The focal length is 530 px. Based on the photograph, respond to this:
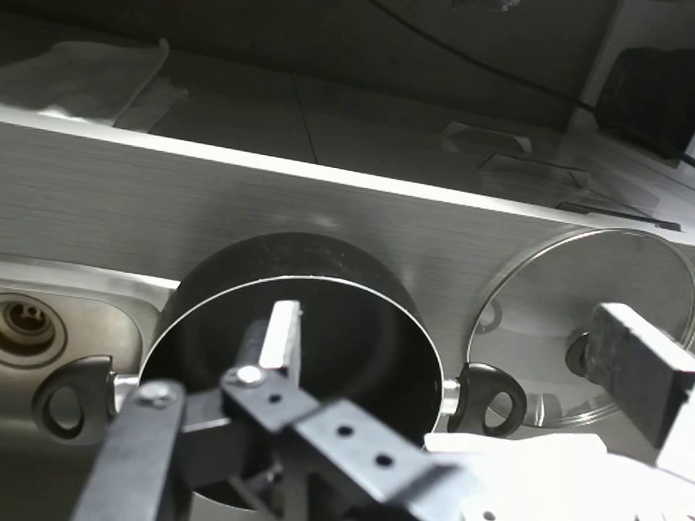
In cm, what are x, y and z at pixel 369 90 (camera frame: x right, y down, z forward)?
(4.2, -32.2, 100.8)

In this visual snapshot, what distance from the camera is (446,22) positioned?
97.6cm

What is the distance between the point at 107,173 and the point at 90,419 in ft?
0.64

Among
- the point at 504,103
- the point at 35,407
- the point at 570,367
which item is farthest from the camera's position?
the point at 504,103

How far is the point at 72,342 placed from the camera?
0.71m

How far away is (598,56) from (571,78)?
73mm

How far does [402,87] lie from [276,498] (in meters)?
0.99

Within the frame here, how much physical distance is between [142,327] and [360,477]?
0.46m

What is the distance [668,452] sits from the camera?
8.9 cm

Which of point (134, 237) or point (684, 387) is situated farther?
point (134, 237)

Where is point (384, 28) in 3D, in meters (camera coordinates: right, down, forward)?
(0.066, -0.420, 0.962)

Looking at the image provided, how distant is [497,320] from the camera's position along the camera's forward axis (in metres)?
0.55

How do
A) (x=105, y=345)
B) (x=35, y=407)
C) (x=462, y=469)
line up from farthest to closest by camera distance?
1. (x=105, y=345)
2. (x=35, y=407)
3. (x=462, y=469)

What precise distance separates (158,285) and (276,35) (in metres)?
0.64

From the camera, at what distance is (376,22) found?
95.5cm

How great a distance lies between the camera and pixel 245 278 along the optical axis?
0.37 meters

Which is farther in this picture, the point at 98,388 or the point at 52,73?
the point at 52,73

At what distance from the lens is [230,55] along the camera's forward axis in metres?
0.95

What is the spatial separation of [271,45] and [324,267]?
702 mm

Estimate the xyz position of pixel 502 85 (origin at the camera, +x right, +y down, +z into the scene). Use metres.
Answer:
(0.301, -0.342, 1.037)

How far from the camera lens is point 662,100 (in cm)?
101.2

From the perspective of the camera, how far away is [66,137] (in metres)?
0.41

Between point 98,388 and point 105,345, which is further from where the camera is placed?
point 105,345
